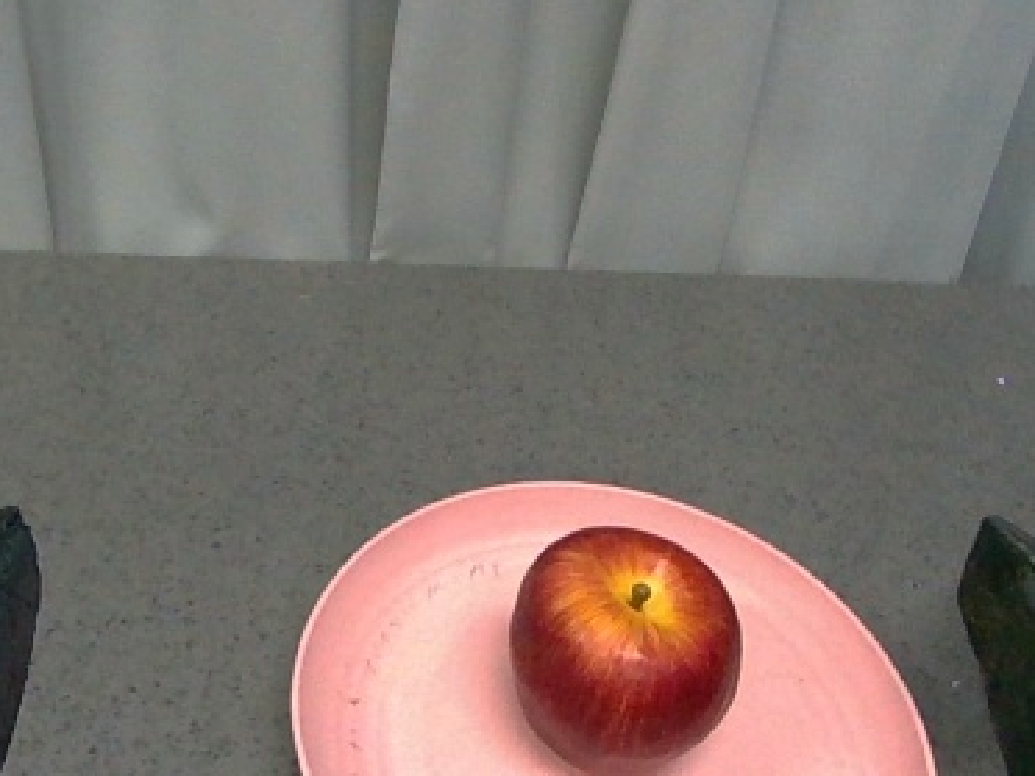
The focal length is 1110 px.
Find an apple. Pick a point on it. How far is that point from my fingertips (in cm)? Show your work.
Where the fingertips would meet: at (500, 550), depth ~ 10.2 cm
Apple: at (627, 629), depth ~ 36.2 cm
Ahead = object depth - fingertip depth = 36.2 - 10.2 = 26.0 cm
Right of the fingertips ~ 6.8 cm
Down from the fingertips ~ 7.3 cm
Straight-line distance = sqrt(ahead**2 + right**2 + down**2) = sqrt(26.0**2 + 6.8**2 + 7.3**2) = 27.8 cm
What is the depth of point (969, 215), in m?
0.706
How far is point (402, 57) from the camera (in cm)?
62.0
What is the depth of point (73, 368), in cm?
59.1
